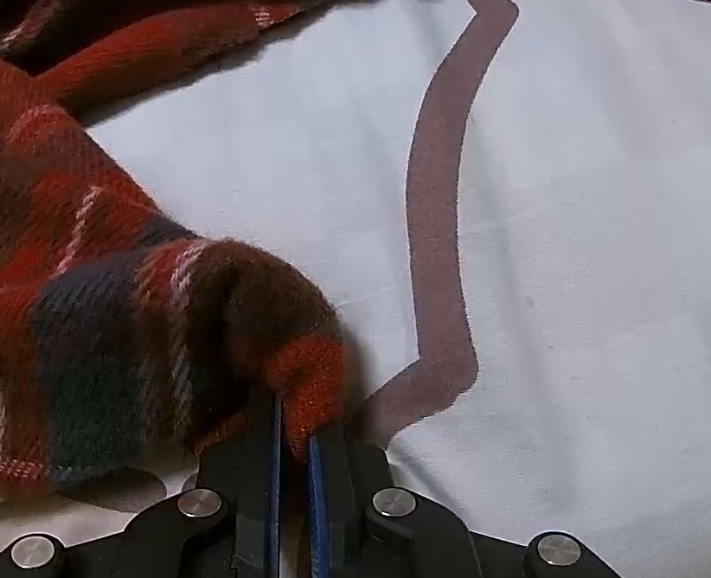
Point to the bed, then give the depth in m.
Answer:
(635, 206), 0.118 m

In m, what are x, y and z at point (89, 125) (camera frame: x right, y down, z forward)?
(-0.092, -0.057, 0.163)

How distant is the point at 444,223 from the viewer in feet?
0.413

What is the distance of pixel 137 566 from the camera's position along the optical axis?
0.061 m

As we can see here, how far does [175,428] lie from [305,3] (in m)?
0.136

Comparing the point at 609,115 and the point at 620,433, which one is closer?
the point at 620,433

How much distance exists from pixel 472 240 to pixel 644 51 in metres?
0.084

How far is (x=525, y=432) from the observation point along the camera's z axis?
0.349 feet

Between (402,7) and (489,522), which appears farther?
(402,7)

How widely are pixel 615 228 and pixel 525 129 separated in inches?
1.37

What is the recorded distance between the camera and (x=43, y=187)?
12.0cm

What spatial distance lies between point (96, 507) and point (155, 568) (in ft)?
0.248

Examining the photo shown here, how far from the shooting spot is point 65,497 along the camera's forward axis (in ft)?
0.404

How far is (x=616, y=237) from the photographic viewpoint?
117mm

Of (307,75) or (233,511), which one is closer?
(233,511)

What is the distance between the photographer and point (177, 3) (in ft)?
0.510

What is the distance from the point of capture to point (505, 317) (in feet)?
0.380

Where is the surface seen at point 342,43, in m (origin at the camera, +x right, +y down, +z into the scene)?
(-0.002, -0.075, 0.151)
